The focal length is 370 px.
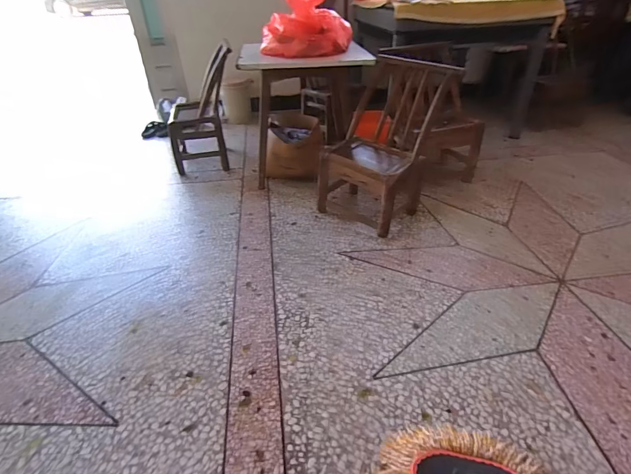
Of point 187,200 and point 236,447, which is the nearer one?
point 236,447

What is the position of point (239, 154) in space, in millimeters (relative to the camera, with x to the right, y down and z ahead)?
(-497, -535, 2387)

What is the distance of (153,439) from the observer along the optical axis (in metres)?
0.913

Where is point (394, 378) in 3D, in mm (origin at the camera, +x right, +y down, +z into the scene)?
(220, 391, 1017)

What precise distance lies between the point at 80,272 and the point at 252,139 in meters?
1.554

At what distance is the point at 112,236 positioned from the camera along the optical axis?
5.727 feet

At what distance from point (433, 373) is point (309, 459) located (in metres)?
0.413

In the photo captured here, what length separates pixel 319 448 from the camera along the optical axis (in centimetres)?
87.8

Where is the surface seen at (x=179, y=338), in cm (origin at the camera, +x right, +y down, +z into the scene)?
(-43.4, 32.6, 117.4)

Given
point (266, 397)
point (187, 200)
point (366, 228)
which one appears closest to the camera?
point (266, 397)

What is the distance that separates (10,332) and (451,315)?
1550mm

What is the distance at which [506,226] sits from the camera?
1632 millimetres

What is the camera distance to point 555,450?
0.860 m

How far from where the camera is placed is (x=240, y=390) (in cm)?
100.9

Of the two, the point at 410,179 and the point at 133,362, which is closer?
the point at 133,362

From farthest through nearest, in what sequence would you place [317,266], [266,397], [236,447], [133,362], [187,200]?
[187,200]
[317,266]
[133,362]
[266,397]
[236,447]

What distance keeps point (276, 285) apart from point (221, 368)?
0.369 meters

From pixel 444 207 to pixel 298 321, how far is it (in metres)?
0.969

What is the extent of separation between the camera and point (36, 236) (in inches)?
73.27

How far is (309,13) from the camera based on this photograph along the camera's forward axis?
5.502 ft

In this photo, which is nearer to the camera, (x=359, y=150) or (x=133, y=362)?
(x=133, y=362)

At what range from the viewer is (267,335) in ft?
3.816

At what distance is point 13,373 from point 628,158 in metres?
3.154
